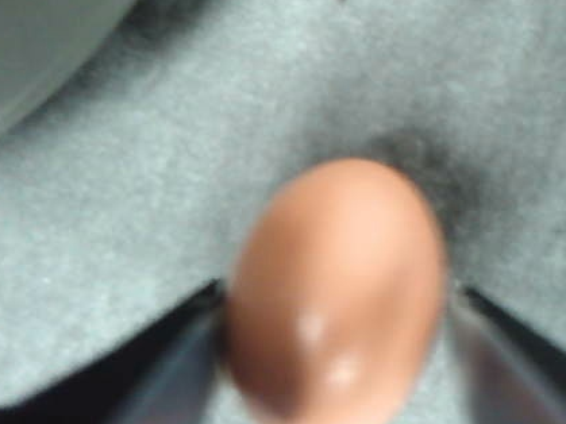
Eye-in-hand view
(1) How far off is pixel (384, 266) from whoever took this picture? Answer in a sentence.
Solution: Pixel (384, 266) sits 4.3 in from the camera.
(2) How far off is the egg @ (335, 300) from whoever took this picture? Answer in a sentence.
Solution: The egg @ (335, 300) sits 4.2 in from the camera.
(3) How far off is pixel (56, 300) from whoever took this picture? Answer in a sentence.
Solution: Pixel (56, 300) sits 6.3 in from the camera.
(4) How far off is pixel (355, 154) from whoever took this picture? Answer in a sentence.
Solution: Pixel (355, 154) sits 5.7 in from the camera.
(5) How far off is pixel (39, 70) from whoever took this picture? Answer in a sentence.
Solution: Pixel (39, 70) sits 4.5 in from the camera.
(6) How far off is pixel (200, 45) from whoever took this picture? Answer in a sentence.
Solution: Pixel (200, 45) sits 5.9 in from the camera.
